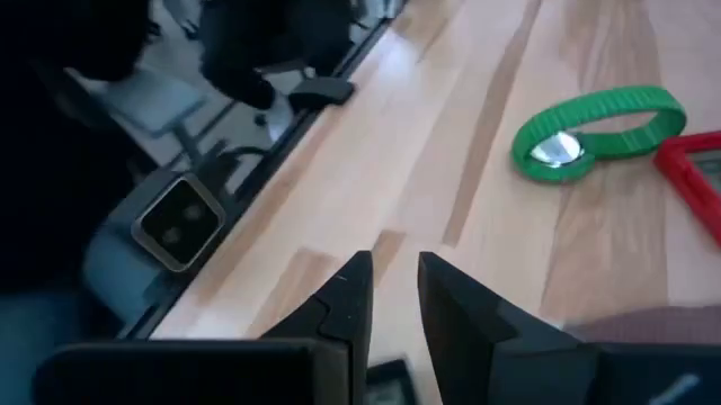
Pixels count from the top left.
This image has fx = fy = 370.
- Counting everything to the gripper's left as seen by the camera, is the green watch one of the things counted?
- No.
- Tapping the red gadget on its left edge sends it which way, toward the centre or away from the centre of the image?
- Away from the centre.
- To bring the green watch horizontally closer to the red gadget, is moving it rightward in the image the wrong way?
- No.
